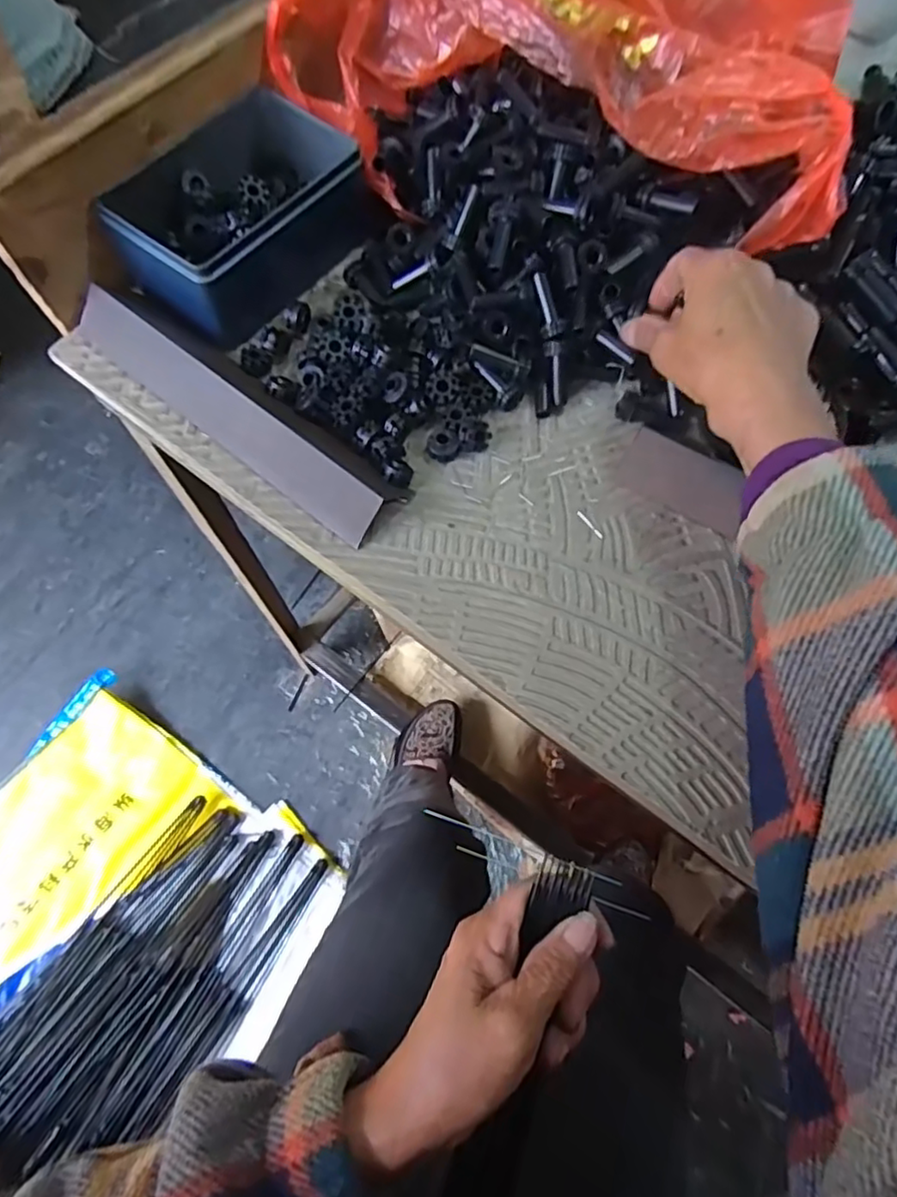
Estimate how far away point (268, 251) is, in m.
0.380
